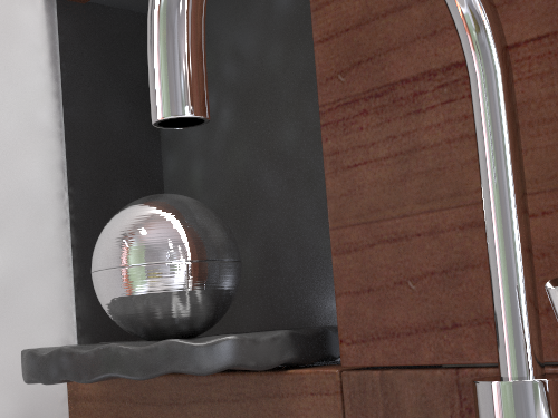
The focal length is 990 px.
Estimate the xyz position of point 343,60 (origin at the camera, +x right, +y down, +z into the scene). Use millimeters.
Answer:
(36, -85, 573)

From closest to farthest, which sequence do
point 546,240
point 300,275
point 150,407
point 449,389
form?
1. point 546,240
2. point 449,389
3. point 150,407
4. point 300,275

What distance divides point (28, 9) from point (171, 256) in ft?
1.02

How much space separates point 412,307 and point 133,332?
0.70 feet

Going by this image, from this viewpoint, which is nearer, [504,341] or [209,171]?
[504,341]

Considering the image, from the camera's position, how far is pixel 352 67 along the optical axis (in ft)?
1.86

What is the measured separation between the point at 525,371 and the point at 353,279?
162 millimetres

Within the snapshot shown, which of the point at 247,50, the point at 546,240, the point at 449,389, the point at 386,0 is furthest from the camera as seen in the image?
the point at 247,50

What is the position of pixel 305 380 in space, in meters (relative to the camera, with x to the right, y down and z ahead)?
(0.02, 0.10, 0.59)

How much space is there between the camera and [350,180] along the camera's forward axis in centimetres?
57

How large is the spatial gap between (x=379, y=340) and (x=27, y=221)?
37cm

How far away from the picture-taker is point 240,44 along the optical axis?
0.82 metres

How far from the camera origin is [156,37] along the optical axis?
1.04ft

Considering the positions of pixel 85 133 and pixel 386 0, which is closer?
pixel 386 0

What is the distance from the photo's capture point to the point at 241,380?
634mm

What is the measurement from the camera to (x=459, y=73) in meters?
0.51

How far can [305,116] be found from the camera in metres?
0.76

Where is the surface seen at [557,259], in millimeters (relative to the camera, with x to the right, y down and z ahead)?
(129, 24, 467)

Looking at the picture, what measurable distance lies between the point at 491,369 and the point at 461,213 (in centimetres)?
8

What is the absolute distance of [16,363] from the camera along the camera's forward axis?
0.77 m

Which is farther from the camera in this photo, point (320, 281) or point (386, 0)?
point (320, 281)

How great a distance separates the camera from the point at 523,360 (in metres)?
0.42

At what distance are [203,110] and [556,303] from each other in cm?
15
